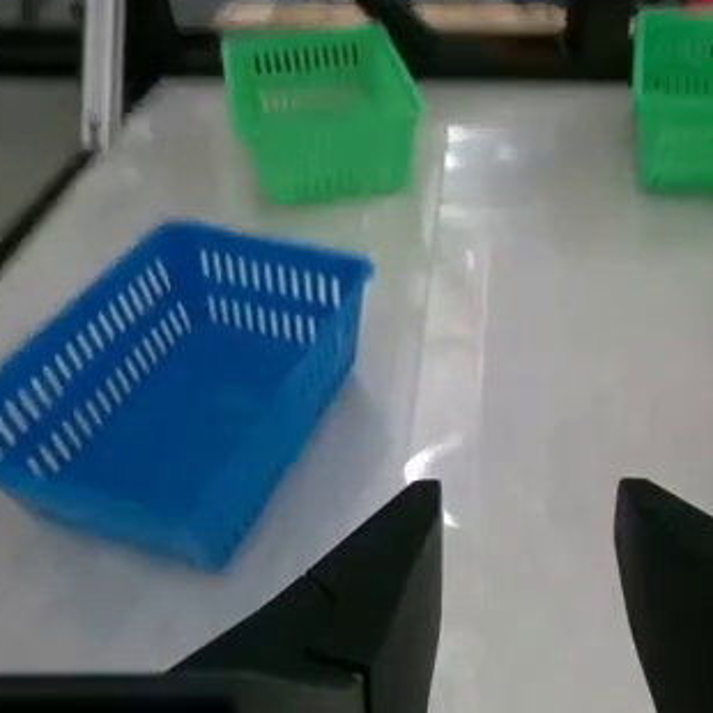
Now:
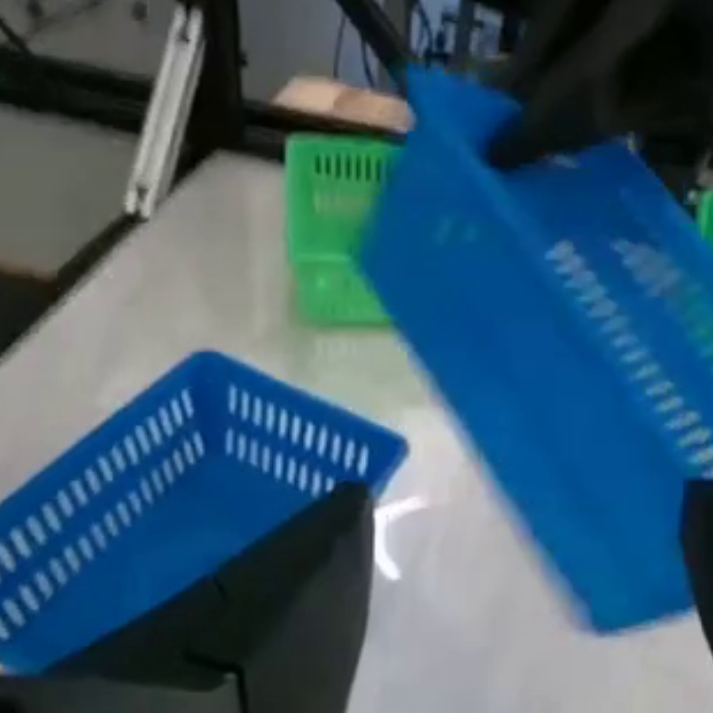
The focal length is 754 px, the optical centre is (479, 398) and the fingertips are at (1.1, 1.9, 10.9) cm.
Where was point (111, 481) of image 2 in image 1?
[103, 348]
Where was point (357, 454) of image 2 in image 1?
[329, 286]
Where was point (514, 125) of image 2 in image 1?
out of view
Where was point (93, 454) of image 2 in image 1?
[80, 319]
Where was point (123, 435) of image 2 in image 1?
[105, 302]
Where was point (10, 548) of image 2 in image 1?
[20, 408]
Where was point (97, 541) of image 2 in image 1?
[103, 406]
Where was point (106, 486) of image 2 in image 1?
[100, 352]
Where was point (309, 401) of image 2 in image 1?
[275, 246]
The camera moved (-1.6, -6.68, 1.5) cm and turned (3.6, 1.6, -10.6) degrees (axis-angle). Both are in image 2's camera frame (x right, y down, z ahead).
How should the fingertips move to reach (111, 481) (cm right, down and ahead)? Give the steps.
Same point in image 1: (103, 348)
Lens distortion: small
Without the rotation = (103, 348) rotated by (-3.6, -1.6, 10.6) degrees = (90, 324)
Shift in y = 324 - 481 = -157 px
Pixels from centre = 324 - 398 = -74 px
Depth = (focal length * move down - pixels from centre * move ahead) / shift = (754 * (-6.68) - (-74) * 1.5) / (-157) = (-5036.72 - (-111)) / (-157) = -4925.72 / (-157) = 31.4 cm
Right of the camera: about -15.5 cm
Down from the camera: about 3.5 cm
From the fingertips = (right, down, depth) - fingertips = (-15.5, 3.5, 31.4) - (1.1, 1.9, 10.9) = (-16.6, 1.6, 20.5) cm
Is that point where the fingertips would close? no
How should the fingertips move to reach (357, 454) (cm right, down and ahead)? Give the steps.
Same point in image 1: (329, 286)
Lens distortion: small
Without the rotation = (329, 286) rotated by (-3.6, -1.6, 10.6) degrees = (327, 306)
Shift in y = 306 - 454 = -148 px
Pixels from centre = 306 - 398 = -92 px
Depth = (focal length * move down - pixels from centre * move ahead) / shift = (754 * (-6.68) - (-92) * 1.5) / (-148) = (-5036.72 - (-138)) / (-148) = -4898.72 / (-148) = 33.1 cm
Right of the camera = (x - centre x) * depth / focal length = (357 - 479) * 33.1 / 754 = -5.4 cm
Down from the camera = (y - centre y) * depth / focal length = (454 - 398) * 33.1 / 754 = 2.5 cm
From the fingertips = (right, down, depth) - fingertips = (-5.4, 2.5, 33.1) - (1.1, 1.9, 10.9) = (-6.5, 0.6, 22.2) cm
Is that point where the fingertips would close? no
